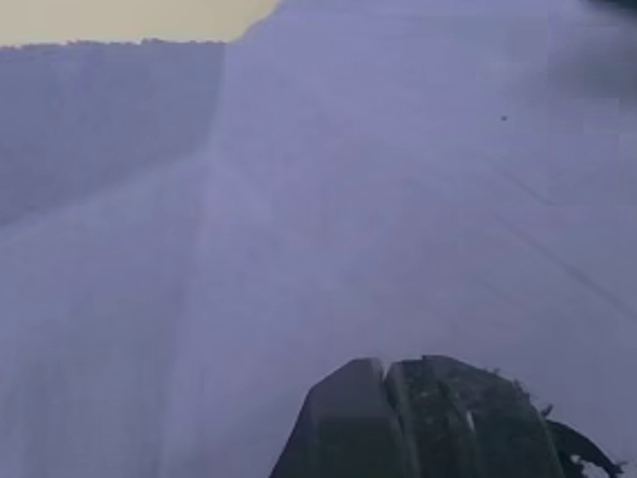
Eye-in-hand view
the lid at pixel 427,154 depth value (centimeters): no lid visible
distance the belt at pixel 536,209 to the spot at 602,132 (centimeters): belt not visible
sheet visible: yes
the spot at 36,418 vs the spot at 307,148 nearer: spot at 36,418
